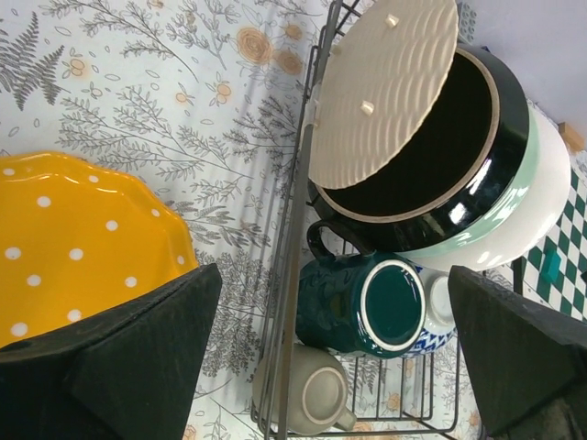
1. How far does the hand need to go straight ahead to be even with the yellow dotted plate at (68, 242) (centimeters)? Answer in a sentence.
The approach-axis offset between the TCP and the yellow dotted plate at (68, 242) is 8.4 centimeters.
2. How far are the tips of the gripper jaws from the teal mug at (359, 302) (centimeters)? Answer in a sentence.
The separation between the fingertips and the teal mug at (359, 302) measures 14.0 centimeters.
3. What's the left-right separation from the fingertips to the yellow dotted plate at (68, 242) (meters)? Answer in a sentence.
Seen from the wrist camera, the yellow dotted plate at (68, 242) is offset from the fingertips by 0.186 meters left.
